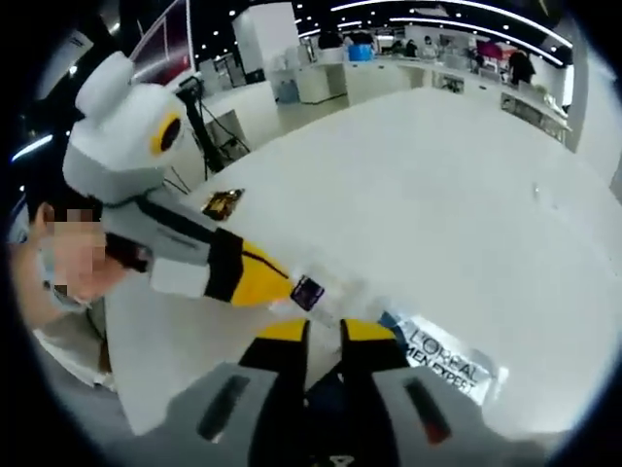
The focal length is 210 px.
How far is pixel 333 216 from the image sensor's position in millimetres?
201

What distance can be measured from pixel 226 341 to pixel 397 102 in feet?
1.94

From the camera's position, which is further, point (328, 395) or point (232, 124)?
point (232, 124)

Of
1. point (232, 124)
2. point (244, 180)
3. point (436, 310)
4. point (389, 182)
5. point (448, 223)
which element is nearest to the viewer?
point (436, 310)

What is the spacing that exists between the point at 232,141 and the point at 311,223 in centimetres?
202.9

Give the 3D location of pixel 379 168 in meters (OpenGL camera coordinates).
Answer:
(0.072, 0.076, -0.244)

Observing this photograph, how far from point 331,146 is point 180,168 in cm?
155.5

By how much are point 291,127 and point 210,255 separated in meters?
2.66

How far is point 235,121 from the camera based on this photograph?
4.955 feet

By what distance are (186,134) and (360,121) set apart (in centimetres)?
149.5

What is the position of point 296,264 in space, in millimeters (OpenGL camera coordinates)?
(-22, -30, -171)

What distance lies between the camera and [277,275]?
0.12m

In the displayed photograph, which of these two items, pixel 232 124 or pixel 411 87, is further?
pixel 411 87

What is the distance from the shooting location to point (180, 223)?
0.10m

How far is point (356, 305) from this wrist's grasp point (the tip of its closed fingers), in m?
0.02

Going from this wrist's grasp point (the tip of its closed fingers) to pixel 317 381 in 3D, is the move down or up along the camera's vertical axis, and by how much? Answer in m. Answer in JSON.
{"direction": "down", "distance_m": 0.043}

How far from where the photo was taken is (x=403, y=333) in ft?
0.38

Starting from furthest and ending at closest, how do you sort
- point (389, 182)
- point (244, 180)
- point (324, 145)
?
point (324, 145)
point (244, 180)
point (389, 182)

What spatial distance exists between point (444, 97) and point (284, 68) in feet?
12.37

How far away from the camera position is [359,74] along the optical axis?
6.705ft

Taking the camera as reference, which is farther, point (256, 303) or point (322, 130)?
point (322, 130)

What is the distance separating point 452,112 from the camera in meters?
0.38

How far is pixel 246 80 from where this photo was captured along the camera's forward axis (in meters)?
3.37

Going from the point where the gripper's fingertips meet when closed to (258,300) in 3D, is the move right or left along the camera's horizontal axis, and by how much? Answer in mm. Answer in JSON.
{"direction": "left", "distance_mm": 48}

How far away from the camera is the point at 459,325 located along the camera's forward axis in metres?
0.11

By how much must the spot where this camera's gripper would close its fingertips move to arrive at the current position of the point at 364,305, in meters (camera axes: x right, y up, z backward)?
(0.019, 0.000, -0.010)

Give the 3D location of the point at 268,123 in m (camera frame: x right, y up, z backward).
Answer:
(-0.510, 1.002, -1.703)
